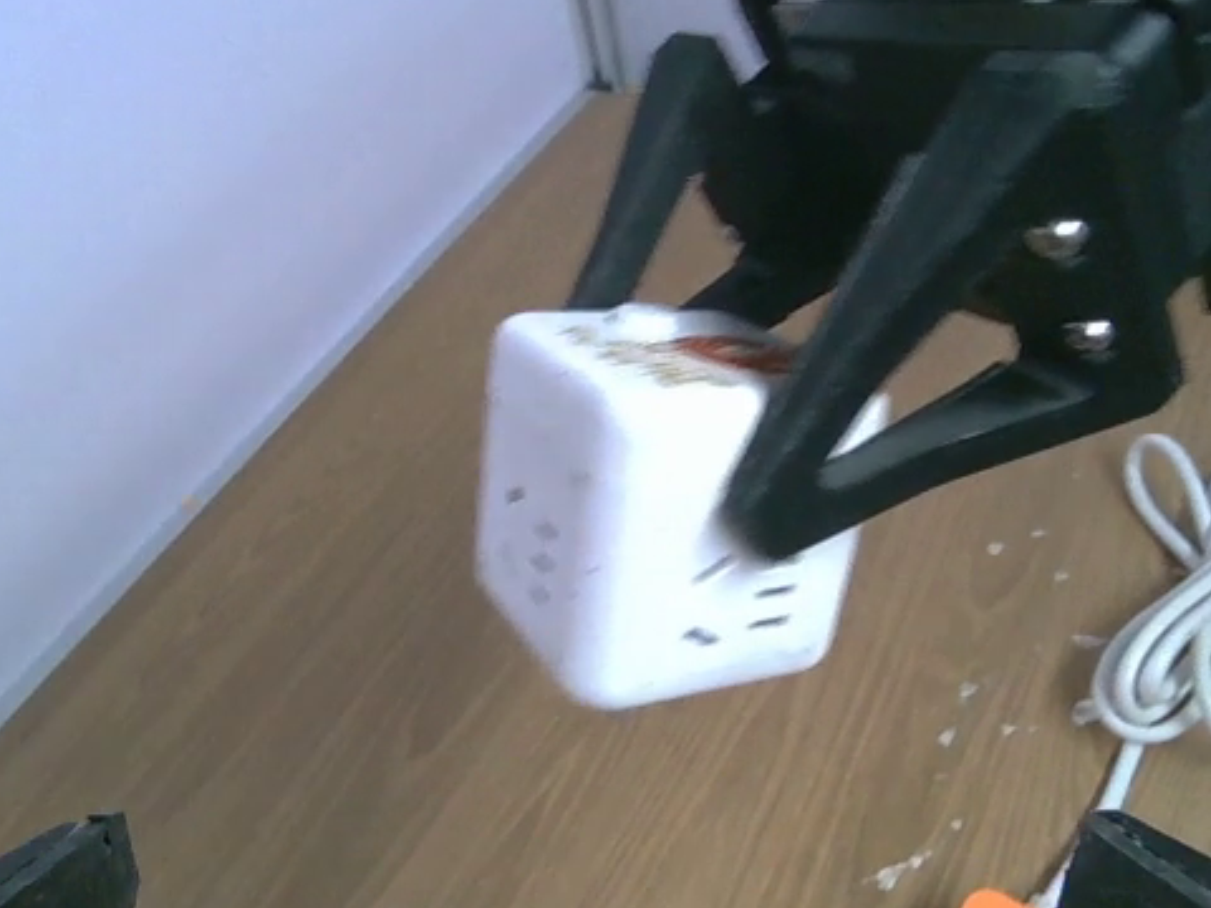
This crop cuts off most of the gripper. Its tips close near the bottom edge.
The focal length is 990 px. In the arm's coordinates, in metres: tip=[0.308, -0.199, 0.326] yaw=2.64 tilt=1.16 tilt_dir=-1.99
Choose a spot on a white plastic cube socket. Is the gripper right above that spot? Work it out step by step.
White plastic cube socket: at (621, 412)
Where the gripper would land: below the image
Gap right in the image ≈ 0.004 m
Gap up in the image ≈ 0.075 m
Image right, in the arm's axes = (cos(yaw), sin(yaw)) = (cos(2.64), sin(2.64)) = (-0.877, 0.481)
Image up, in the arm's axes = (-sin(yaw), cos(yaw)) = (-0.481, -0.877)
Move = gap right × image right + gap up × image up = 0.004 × (-0.877, 0.481) + 0.075 × (-0.481, -0.877) = (-0.040, -0.064) m
New position = tip + move = (0.308, -0.199) + (-0.040, -0.064) = (0.268, -0.263) m
Length of the move = √((-0.040)² + (-0.064)²) = 0.075 m
Lined up (within 0.02 m)? 0.075 ≥ 0.02, so no
